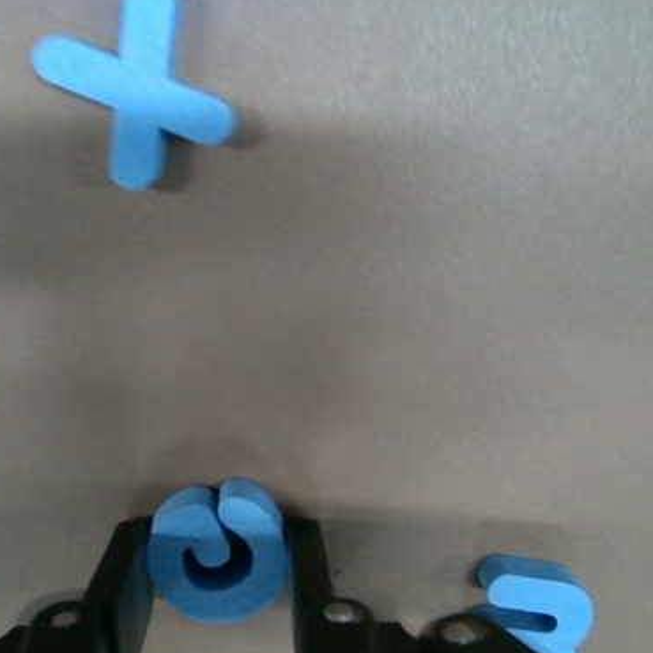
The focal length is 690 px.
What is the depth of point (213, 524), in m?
0.143
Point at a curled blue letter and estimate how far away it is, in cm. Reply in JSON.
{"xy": [190, 579], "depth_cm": 14.6}
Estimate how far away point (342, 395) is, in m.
0.143
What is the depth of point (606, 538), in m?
0.149
